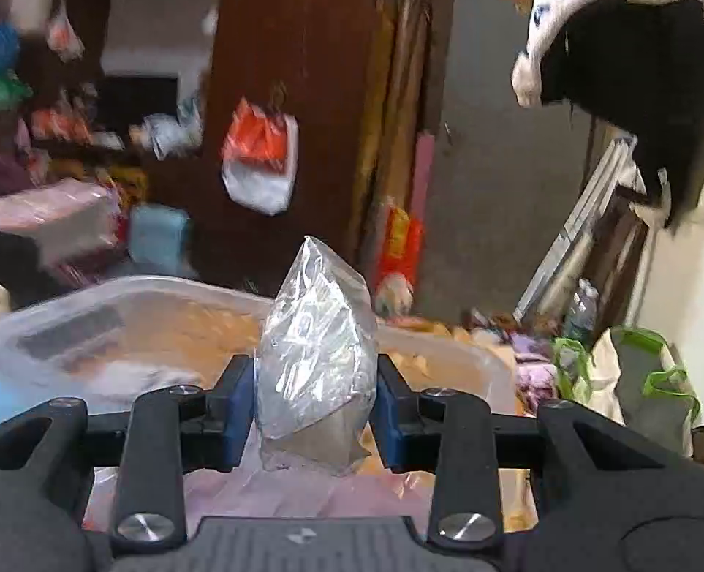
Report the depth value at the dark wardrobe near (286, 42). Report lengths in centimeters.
228 cm

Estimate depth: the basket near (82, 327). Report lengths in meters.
0.33 m

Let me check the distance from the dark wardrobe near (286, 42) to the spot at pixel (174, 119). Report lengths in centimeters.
78 cm

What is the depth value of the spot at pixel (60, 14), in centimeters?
256 cm

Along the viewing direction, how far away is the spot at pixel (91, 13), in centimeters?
279 cm

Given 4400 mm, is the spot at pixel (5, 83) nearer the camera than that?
yep

